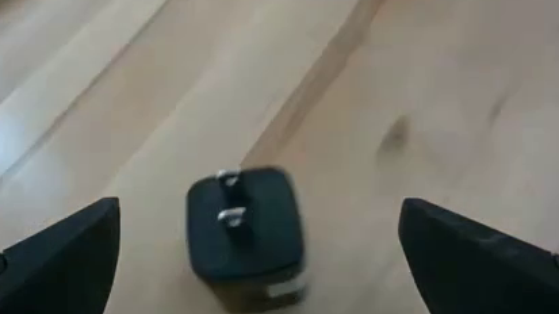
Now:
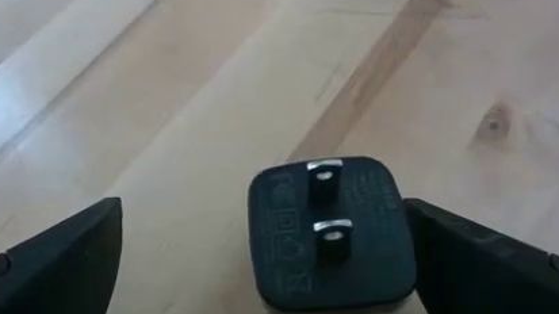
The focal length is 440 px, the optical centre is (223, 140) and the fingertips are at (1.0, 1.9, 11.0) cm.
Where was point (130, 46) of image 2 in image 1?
[107, 86]
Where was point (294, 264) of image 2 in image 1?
[218, 247]
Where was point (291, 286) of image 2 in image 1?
[216, 263]
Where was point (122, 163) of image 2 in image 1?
[102, 183]
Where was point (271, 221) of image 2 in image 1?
[202, 217]
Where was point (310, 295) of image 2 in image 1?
[227, 267]
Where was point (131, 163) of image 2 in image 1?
[110, 182]
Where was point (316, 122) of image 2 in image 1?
[257, 141]
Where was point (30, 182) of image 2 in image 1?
[24, 204]
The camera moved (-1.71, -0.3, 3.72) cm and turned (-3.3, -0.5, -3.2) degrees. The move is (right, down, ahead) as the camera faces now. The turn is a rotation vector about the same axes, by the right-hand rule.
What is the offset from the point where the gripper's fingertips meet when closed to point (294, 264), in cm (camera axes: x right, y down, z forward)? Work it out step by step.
Same point in image 1: (218, 247)
Lens distortion: small
Without the rotation = (218, 247) rotated by (3.3, 0.5, 3.2) degrees = (217, 220)
Shift in x = 217 - 294 = -77 px
Pixels from centre = 217 - 223 = -6 px
Depth = (focal length · move right - pixels from centre · move ahead) / shift = (440 · (-1.71) - (-6) · 3.72) / (-77) = (-752.4 - (-22.32)) / (-77) = -730.08 / (-77) = 9.5 cm
Right of the camera = (x - centre x) · depth / focal length = (294 - 223) · 9.5 / 440 = 1.5 cm
Down from the camera = (y - centre y) · depth / focal length = (264 - 140) · 9.5 / 440 = 2.7 cm
Offset = (right, down, depth) - fingertips = (1.5, 2.7, 9.5) - (1.0, 1.9, 11.0) = (0.5, 0.8, -1.5) cm
Between the fingers? yes
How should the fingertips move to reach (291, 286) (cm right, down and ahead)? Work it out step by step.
Same point in image 1: (216, 263)
Lens distortion: small
Without the rotation = (216, 263) rotated by (3.3, 0.5, 3.2) degrees = (214, 236)
Shift in x = 214 - 291 = -77 px
Pixels from centre = 214 - 223 = -9 px
Depth = (focal length · move right - pixels from centre · move ahead) / shift = (440 · (-1.71) - (-9) · 3.72) / (-77) = (-752.4 - (-33.48)) / (-77) = -718.92 / (-77) = 9.3 cm
Right of the camera = (x - centre x) · depth / focal length = (291 - 223) · 9.3 / 440 = 1.4 cm
Down from the camera = (y - centre y) · depth / focal length = (286 - 140) · 9.3 / 440 = 3.1 cm
Offset = (right, down, depth) - fingertips = (1.4, 3.1, 9.3) - (1.0, 1.9, 11.0) = (0.4, 1.2, -1.7) cm
Between the fingers? yes
